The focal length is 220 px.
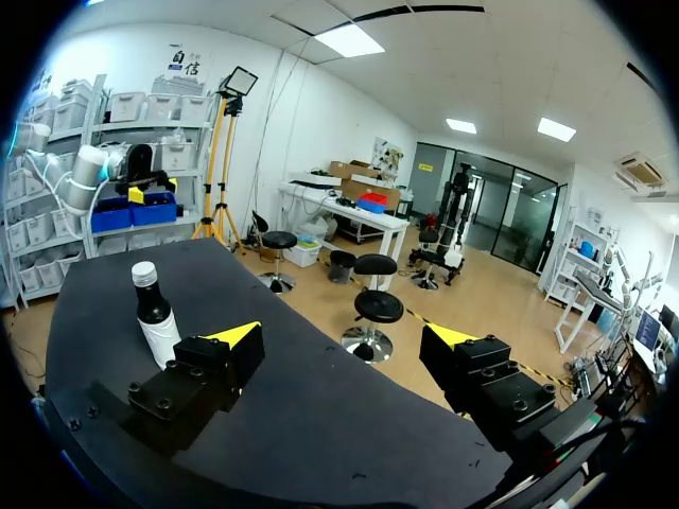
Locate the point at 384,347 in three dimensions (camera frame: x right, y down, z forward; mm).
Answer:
(295, 711, 1518)

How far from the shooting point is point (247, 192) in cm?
246.7

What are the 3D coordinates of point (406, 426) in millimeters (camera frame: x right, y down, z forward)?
(101, 286, 269)

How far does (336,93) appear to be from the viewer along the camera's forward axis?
112.15 inches

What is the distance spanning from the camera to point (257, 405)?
267mm

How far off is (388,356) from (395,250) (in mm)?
1103

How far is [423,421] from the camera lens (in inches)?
10.97

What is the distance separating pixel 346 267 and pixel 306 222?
1384mm

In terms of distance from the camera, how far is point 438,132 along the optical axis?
449.4cm

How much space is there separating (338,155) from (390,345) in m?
2.948

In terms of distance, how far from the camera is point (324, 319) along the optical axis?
1.714m

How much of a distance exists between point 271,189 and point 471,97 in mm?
3111

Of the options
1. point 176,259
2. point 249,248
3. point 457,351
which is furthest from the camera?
point 249,248

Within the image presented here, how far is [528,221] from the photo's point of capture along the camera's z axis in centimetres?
390.8

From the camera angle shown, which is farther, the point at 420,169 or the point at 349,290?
the point at 420,169

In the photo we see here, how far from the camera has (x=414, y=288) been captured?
2568 millimetres

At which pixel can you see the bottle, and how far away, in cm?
(157,319), 22.3 cm

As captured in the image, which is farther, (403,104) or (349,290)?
(403,104)
